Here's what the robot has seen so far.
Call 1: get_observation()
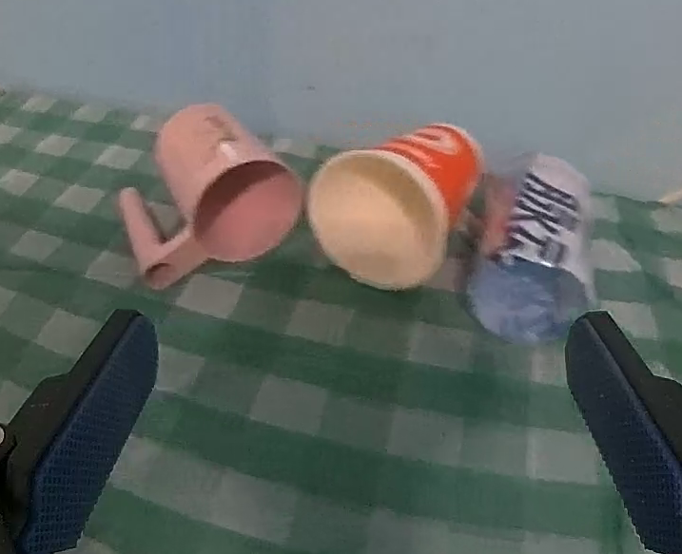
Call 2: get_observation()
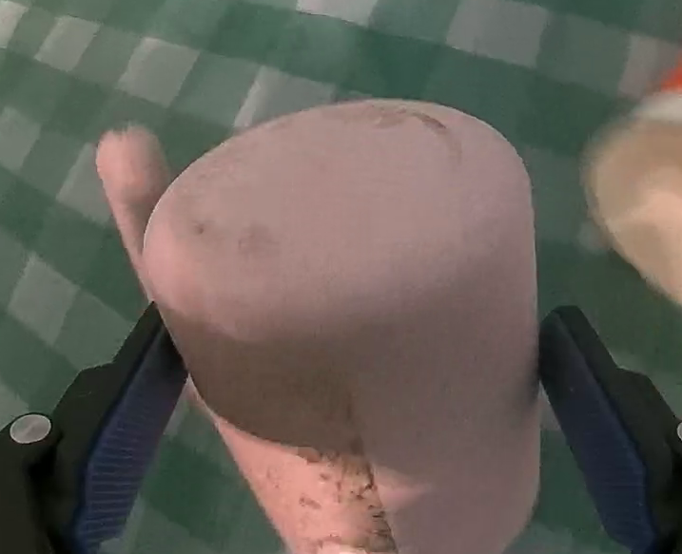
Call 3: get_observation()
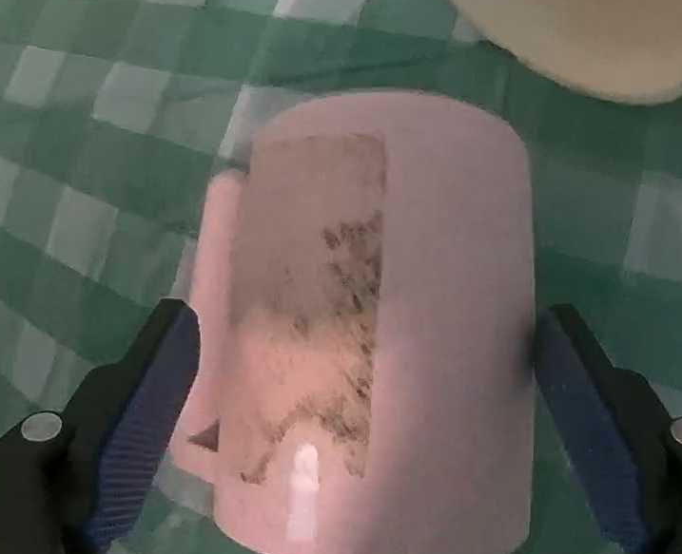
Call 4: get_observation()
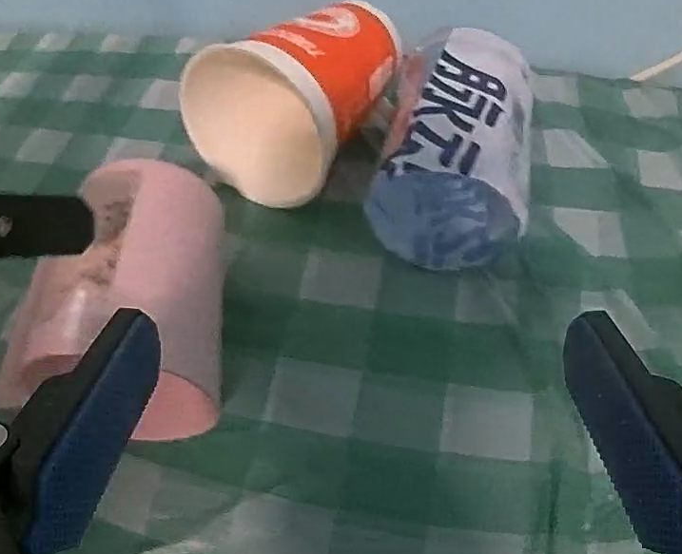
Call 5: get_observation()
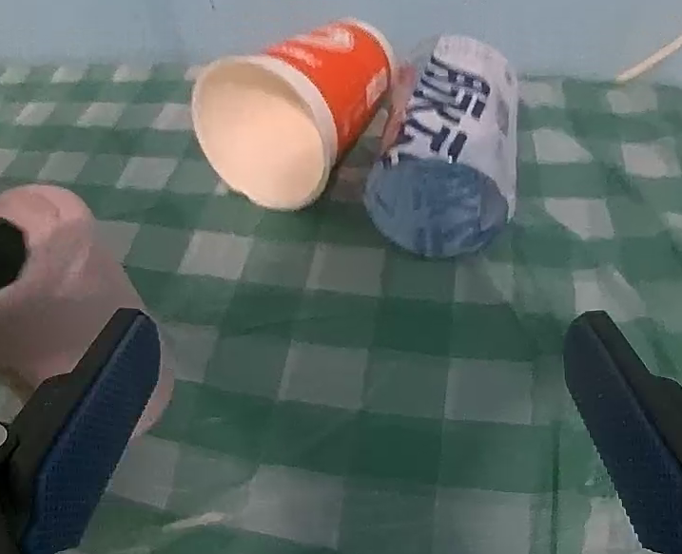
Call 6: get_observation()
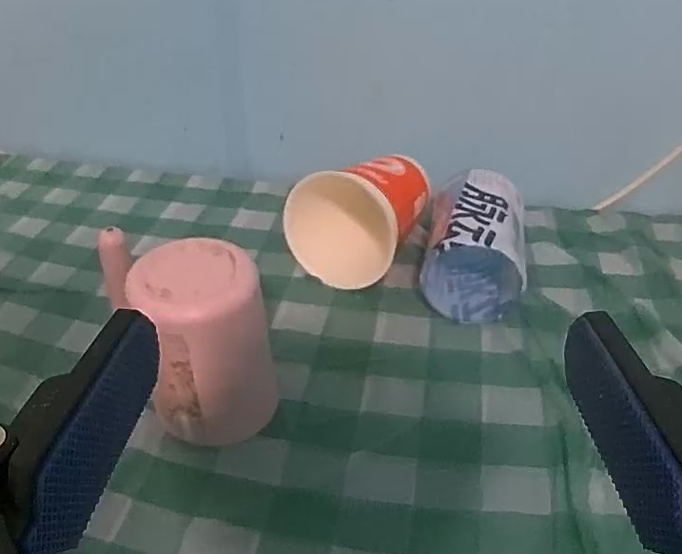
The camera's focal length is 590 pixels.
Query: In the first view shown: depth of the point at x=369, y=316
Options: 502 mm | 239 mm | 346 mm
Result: 346 mm
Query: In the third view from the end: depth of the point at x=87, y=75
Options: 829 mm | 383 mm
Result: 383 mm
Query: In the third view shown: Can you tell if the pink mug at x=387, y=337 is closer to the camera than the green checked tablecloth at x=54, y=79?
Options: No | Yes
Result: Yes
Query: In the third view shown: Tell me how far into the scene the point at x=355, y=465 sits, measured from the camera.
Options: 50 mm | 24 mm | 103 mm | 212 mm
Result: 103 mm
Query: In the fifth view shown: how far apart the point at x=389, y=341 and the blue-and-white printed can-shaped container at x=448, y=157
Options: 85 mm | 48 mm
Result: 85 mm
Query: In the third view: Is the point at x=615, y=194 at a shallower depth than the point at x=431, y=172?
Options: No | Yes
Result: No
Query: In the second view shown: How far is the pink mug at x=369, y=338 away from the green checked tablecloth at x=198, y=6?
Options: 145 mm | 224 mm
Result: 224 mm
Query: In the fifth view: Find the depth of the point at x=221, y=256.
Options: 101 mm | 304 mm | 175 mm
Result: 304 mm
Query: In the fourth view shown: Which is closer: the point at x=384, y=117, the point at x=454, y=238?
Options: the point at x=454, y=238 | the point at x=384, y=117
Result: the point at x=454, y=238
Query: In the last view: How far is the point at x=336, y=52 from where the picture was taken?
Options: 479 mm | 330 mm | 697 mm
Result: 479 mm
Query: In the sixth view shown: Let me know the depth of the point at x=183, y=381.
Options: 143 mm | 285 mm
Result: 285 mm
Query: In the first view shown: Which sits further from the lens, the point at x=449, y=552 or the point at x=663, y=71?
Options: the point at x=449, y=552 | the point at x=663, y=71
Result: the point at x=663, y=71
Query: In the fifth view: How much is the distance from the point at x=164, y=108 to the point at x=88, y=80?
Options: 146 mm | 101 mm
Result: 101 mm
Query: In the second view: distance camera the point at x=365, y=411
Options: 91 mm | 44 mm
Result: 91 mm
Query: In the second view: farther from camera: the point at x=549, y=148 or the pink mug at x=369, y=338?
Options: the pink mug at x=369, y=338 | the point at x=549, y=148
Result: the point at x=549, y=148
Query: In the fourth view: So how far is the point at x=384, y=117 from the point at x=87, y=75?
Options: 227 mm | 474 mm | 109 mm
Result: 227 mm
